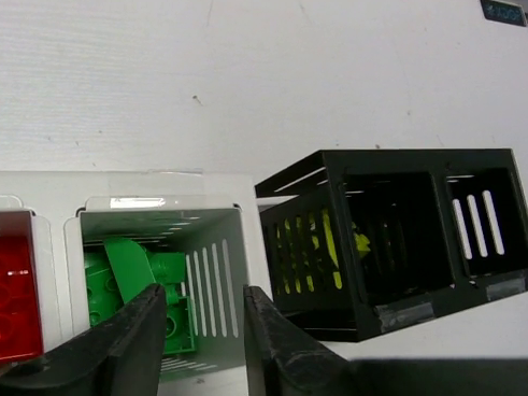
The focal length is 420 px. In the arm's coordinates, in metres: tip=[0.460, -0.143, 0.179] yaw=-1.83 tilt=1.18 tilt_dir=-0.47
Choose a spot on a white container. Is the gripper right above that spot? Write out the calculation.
White container: pixel (201, 215)
Where the gripper would land: (104, 322)
Offset right in the image ≈ 0.018 m
Offset up in the image ≈ 0.045 m
Image right, in the arm's axes = (cos(yaw), sin(yaw)) = (cos(-1.83), sin(-1.83)) = (-0.256, -0.967)
Image up, in the arm's axes = (-sin(yaw), cos(yaw)) = (0.967, -0.256)
Move = offset right · image right + offset up · image up = 0.018 · (-0.256, -0.967) + 0.045 · (0.967, -0.256) = (0.039, -0.029) m
New position = tip + move = (0.460, -0.143) + (0.039, -0.029) = (0.499, -0.172) m
Distance to move = √(0.039² + (-0.029)²) = 0.049 m
Lined up (within 0.02 m)? 0.049 ≥ 0.02, so no
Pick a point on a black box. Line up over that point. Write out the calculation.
Black box: pixel (390, 240)
Where the gripper would land: (104, 322)
Offset right in the image ≈ 0.179 m
Offset up in the image ≈ 0.059 m
Image right, in the arm's axes = (cos(yaw), sin(yaw)) = (cos(-1.83), sin(-1.83)) = (-0.256, -0.967)
Image up, in the arm's axes = (-sin(yaw), cos(yaw)) = (0.967, -0.256)
Move = offset right · image right + offset up · image up = 0.179 · (-0.256, -0.967) + 0.059 · (0.967, -0.256) = (0.011, -0.188) m
New position = tip + move = (0.460, -0.143) + (0.011, -0.188) = (0.471, -0.331) m
Distance to move = √(0.011² + (-0.188)²) = 0.188 m
Already lined up (within 0.02 m)? 0.188 ≥ 0.02, so no
